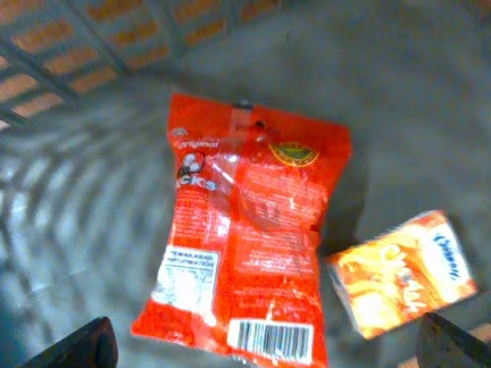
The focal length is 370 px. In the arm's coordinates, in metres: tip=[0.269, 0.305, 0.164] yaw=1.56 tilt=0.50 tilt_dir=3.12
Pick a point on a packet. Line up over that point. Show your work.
Packet: pixel (261, 157)
Where the gripper would land: (266, 278)
Error right in the image ≈ -0.003 m
Error up in the image ≈ 0.065 m
Image right, in the arm's axes = (cos(yaw), sin(yaw)) = (cos(1.56), sin(1.56)) = (0.011, 1.000)
Image up, in the arm's axes = (-sin(yaw), cos(yaw)) = (-1.000, 0.011)
Move = error right · image right + error up · image up = -0.003 · (0.011, 1.000) + 0.065 · (-1.000, 0.011) = (-0.065, -0.002) m
Target = tip + move = (0.269, 0.305) + (-0.065, -0.002) = (0.204, 0.303) m
Length of the move = √((-0.065)² + (-0.002)²) = 0.065 m
Lined up already (within 0.02 m)? 0.065 ≥ 0.02, so no
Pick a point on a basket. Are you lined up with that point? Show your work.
Basket: pixel (476, 86)
Where the gripper would land: (266, 278)
Error right in the image ≈ 0.138 m
Error up in the image ≈ 0.119 m
Image right, in the arm's axes = (cos(yaw), sin(yaw)) = (cos(1.56), sin(1.56)) = (0.011, 1.000)
Image up, in the arm's axes = (-sin(yaw), cos(yaw)) = (-1.000, 0.011)
Move = error right · image right + error up · image up = 0.138 · (0.011, 1.000) + 0.119 · (-1.000, 0.011) = (-0.117, 0.139) m
Target = tip + move = (0.269, 0.305) + (-0.117, 0.139) = (0.152, 0.444) m
Length of the move = √((-0.117)² + 0.139²) = 0.182 m
Lined up (within 0.02 m)? 0.182 ≥ 0.02, so no
